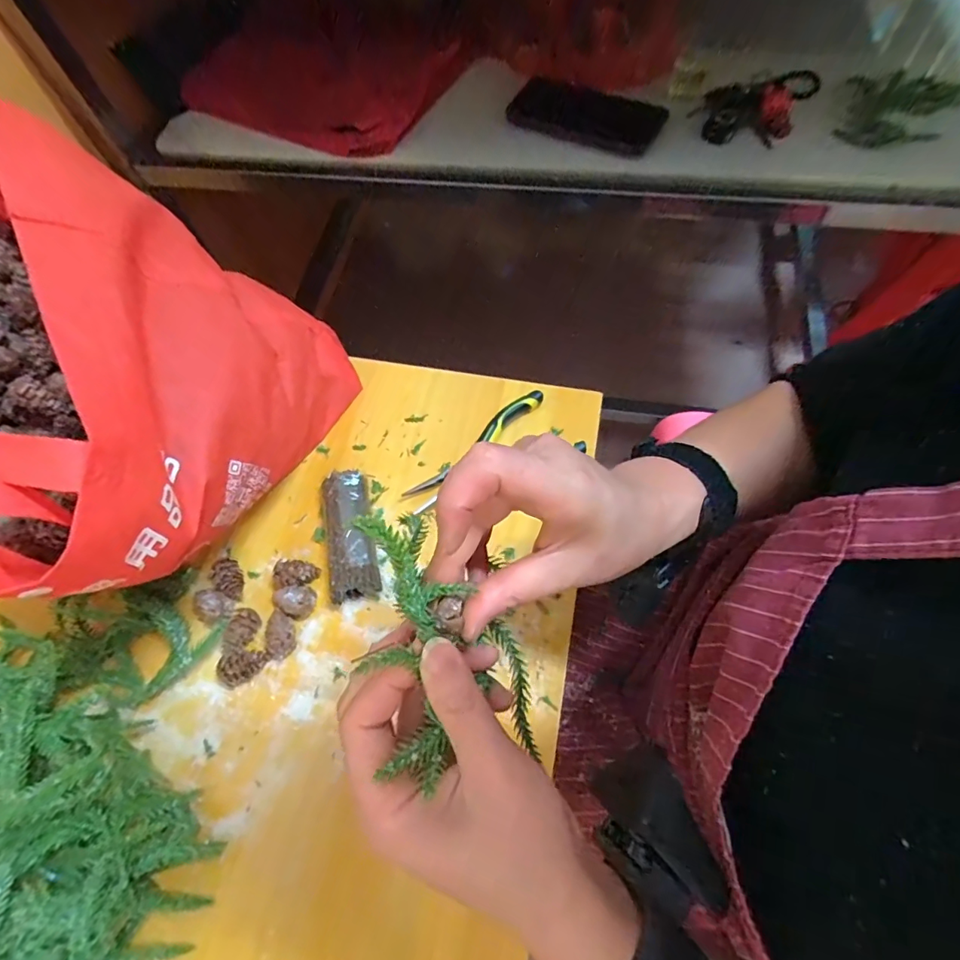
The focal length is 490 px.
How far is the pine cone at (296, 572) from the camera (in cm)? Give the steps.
Endpoints: (272, 576), (320, 570)
Real size ≈ 3.9 cm
Size in pixels = √((320 - 272)² + (576 - 570)²) = 48 px
Depth = focal length × real size / size in pixels = 490 × 3.9 / 48 = 39.8 cm
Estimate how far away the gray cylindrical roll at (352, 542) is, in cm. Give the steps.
Endpoints: (343, 470), (358, 598)
Real size ≈ 10.7 cm
Size in pixels = √((358 - 343)² + (598 - 470)²) = 129 px
Depth = focal length × real size / size in pixels = 490 × 10.7 / 129 = 40.6 cm
